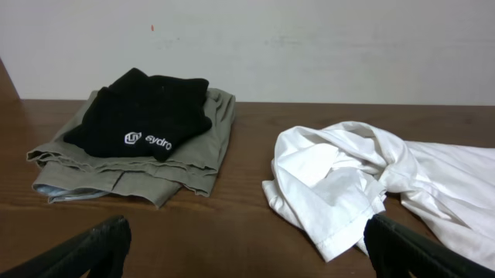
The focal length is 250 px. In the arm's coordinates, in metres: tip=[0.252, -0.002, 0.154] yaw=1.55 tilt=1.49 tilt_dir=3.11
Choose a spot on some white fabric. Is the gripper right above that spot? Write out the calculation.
White fabric: at (341, 163)
Spot straight below the gripper: below the image
Error right in the image ≈ 0.134 m
Error up in the image ≈ 0.219 m
Image right, in the arm's axes = (cos(yaw), sin(yaw)) = (cos(1.55), sin(1.55)) = (0.021, 1.000)
Image up, in the arm's axes = (-sin(yaw), cos(yaw)) = (-1.000, 0.021)
Move = error right × image right + error up × image up = 0.134 × (0.021, 1.000) + 0.219 × (-1.000, 0.021) = (-0.216, 0.139) m
New position = tip + move = (0.252, -0.002) + (-0.216, 0.139) = (0.036, 0.137) m
Distance to move = √((-0.216)² + 0.139²) = 0.257 m
Lined up (within 0.02 m)? 0.257 ≥ 0.02, so no
